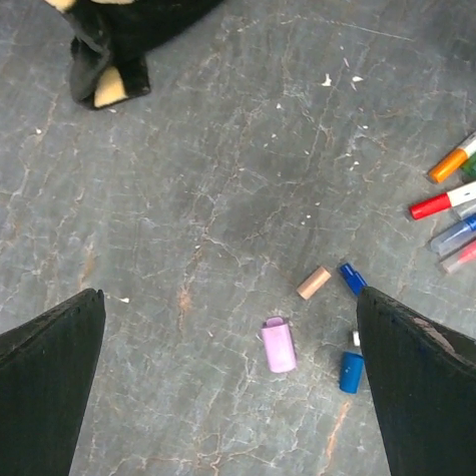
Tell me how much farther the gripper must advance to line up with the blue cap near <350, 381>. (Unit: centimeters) 5.7
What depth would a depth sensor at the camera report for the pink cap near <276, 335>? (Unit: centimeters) 36.4
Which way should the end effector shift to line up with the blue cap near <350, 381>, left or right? right
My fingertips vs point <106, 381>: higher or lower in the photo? higher
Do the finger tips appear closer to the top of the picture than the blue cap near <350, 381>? yes
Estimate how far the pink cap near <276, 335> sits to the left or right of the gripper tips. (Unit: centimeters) 3.8 to the right
